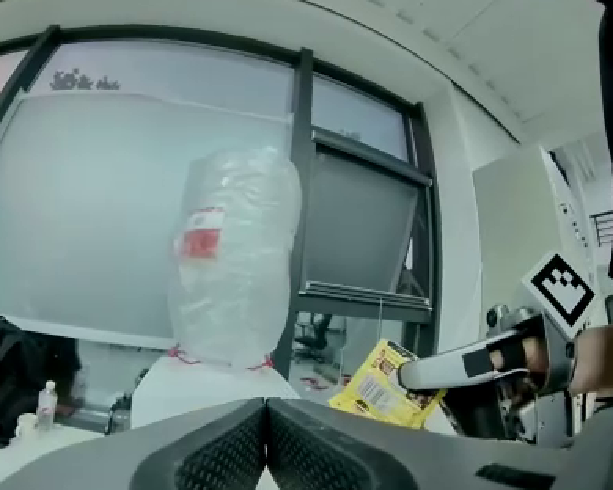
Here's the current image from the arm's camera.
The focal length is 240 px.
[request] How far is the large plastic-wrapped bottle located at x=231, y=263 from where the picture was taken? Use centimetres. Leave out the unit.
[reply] 41.0
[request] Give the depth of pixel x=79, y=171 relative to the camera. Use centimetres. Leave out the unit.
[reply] 85.8
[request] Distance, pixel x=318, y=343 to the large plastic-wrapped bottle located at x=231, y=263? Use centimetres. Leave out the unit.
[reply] 128.6
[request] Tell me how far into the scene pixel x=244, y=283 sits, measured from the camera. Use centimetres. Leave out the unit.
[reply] 40.8
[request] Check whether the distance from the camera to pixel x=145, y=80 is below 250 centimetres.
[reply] yes
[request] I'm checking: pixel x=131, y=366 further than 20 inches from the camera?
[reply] yes
